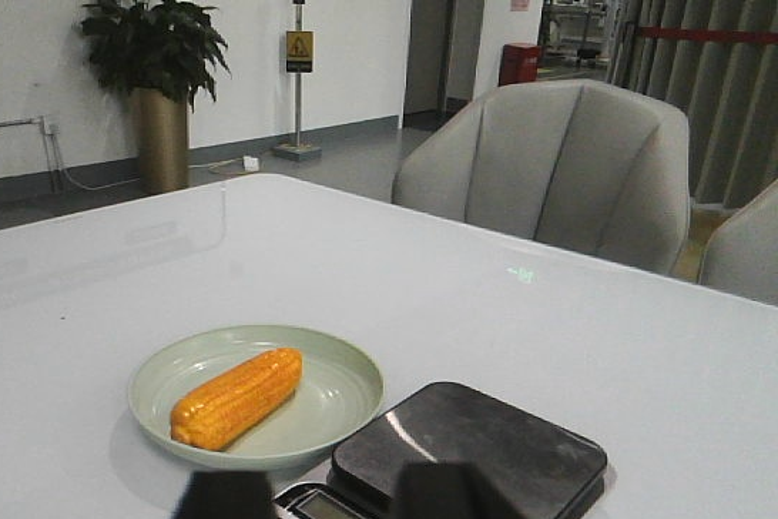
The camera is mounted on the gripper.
**Compared with the scale at [542, 466], which side is the corn on in the image, left or right?**
left

**quick one: does the scale at [542, 466] move right or left to get to the plate at [336, 399]?**
left

**Would the corn turn out too wide for fingers spreading to 9 cm?**
no

